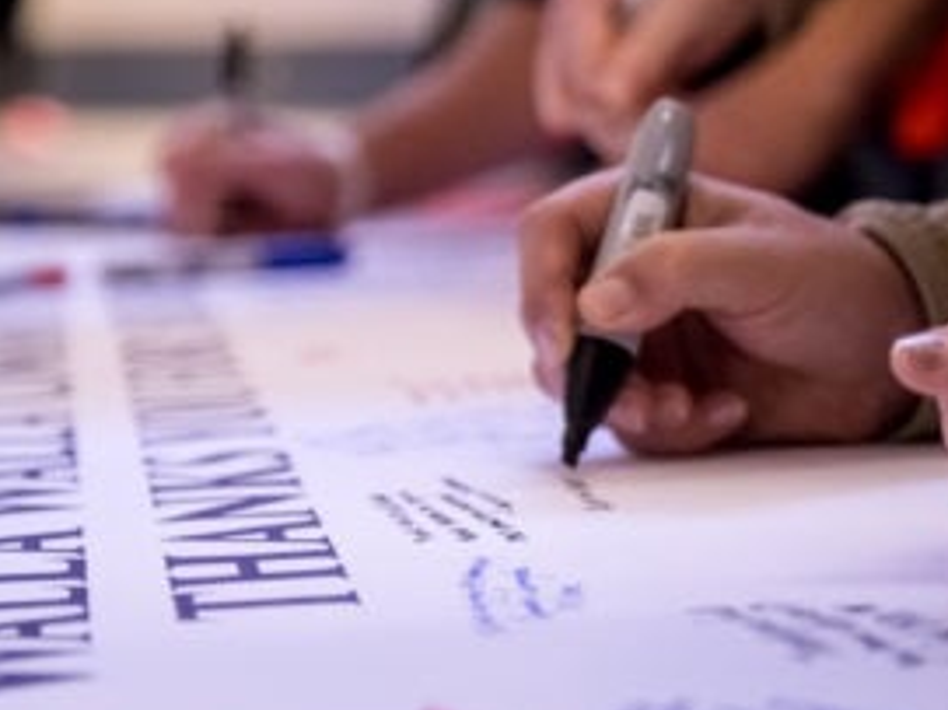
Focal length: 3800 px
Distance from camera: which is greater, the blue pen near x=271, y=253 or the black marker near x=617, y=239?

The blue pen

